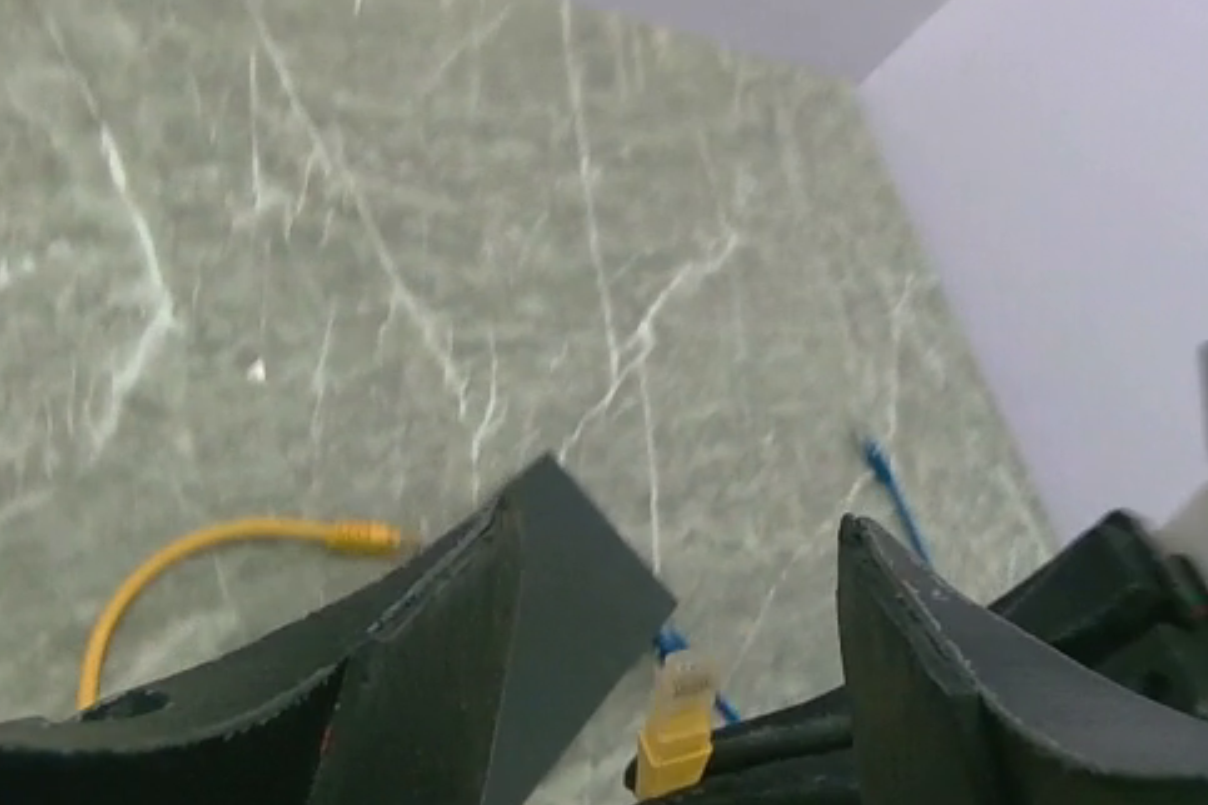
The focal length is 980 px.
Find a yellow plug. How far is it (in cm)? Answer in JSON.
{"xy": [679, 733], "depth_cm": 19.5}
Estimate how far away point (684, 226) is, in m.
0.66
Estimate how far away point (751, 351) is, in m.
0.65
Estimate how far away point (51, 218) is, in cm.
39.3
